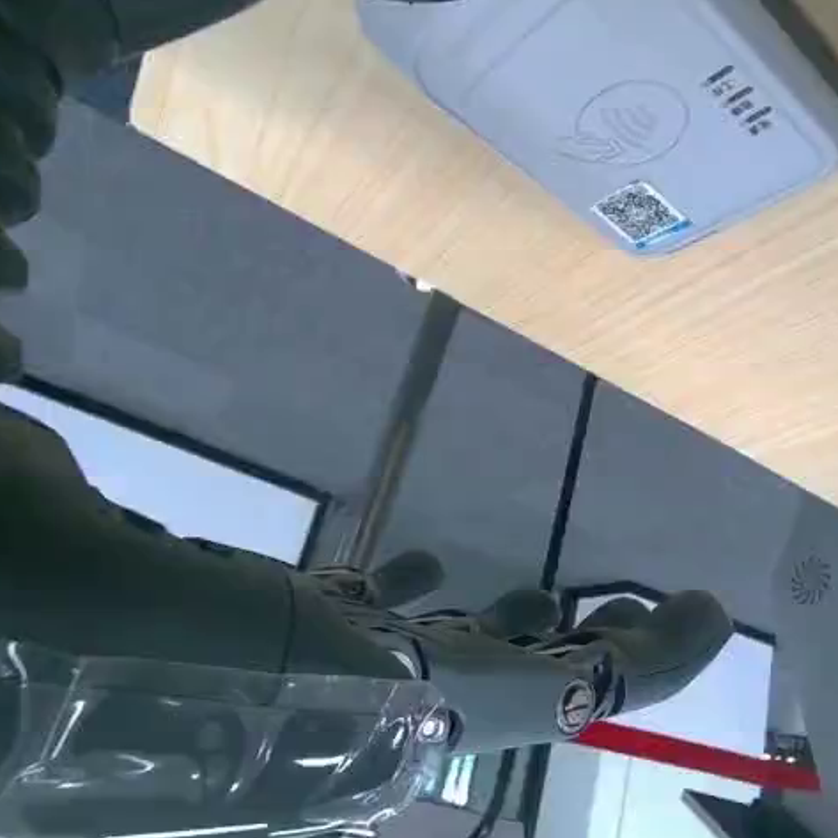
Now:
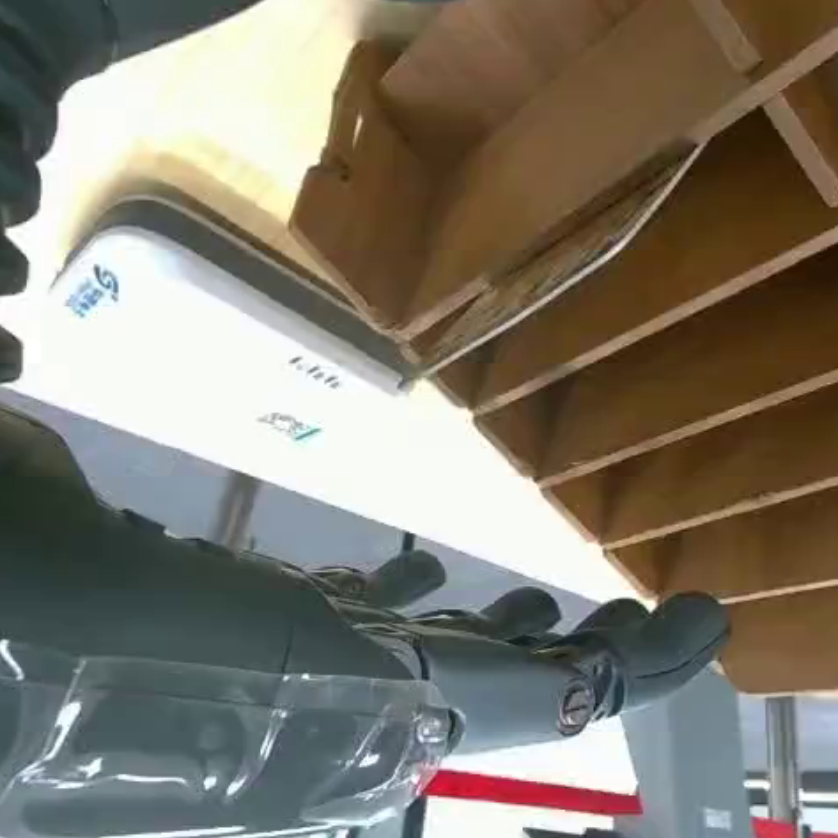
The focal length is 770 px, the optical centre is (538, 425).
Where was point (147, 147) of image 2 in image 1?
out of view
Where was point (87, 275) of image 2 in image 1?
out of view
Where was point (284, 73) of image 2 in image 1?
out of view
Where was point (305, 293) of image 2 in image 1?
out of view
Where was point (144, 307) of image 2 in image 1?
out of view
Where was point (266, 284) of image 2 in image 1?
out of view
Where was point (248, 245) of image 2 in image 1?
out of view
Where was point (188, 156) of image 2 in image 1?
out of view
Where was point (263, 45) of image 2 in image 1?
out of view
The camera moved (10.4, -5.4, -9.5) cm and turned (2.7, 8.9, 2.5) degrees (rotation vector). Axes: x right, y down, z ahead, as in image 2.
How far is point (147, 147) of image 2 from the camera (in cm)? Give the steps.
Same point in image 1: out of view, so can't triangulate
Estimated depth ~ 24.5 cm
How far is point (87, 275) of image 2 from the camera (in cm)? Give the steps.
Same point in image 1: out of view, so can't triangulate
Estimated depth ~ 26.4 cm
